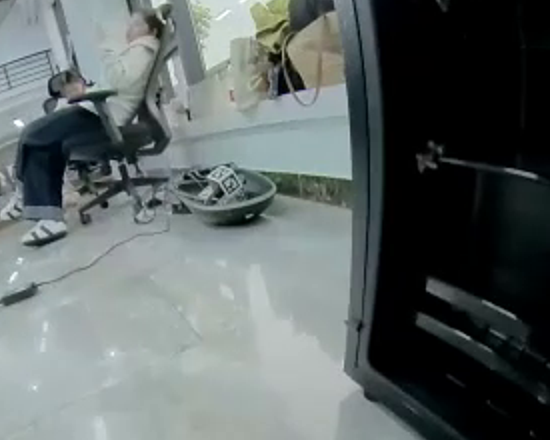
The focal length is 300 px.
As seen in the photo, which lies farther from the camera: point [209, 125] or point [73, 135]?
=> Point [209, 125]
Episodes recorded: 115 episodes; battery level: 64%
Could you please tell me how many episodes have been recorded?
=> 115 episodes have been recorded.
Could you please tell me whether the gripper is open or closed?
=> No gripper is clearly visible.
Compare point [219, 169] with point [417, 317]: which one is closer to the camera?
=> Point [417, 317]
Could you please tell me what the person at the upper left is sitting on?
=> The person is sitting on an office chair.
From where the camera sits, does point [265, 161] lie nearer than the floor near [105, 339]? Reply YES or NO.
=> NO
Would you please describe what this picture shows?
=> A tilted indoor view shows a person sitting back in an office chair on a shiny tiled floor, with a dark basin holding black-and-white patterned items near the wall and a large black object on the right.
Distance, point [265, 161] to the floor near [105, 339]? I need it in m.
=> ~1.15 m
